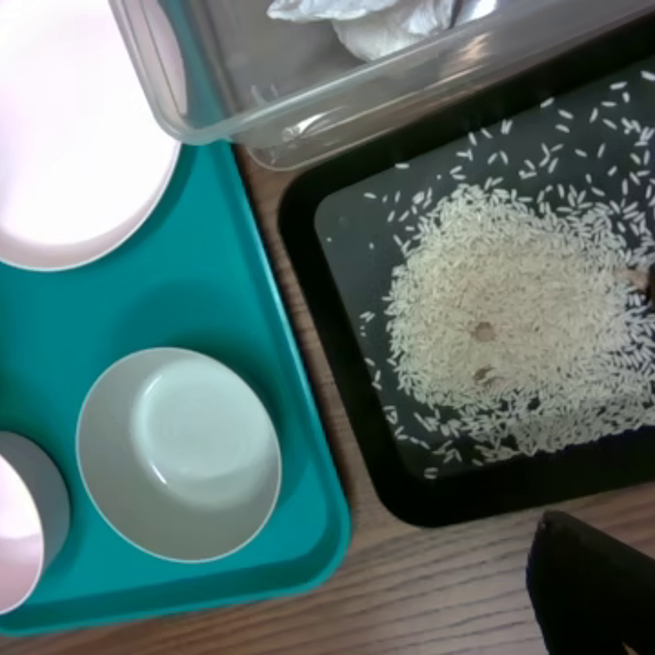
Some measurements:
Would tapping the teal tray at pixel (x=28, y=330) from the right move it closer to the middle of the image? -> no
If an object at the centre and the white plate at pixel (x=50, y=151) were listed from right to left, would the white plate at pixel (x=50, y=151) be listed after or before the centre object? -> after
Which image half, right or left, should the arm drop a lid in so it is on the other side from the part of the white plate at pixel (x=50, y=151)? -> right
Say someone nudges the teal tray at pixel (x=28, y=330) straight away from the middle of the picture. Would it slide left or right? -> left
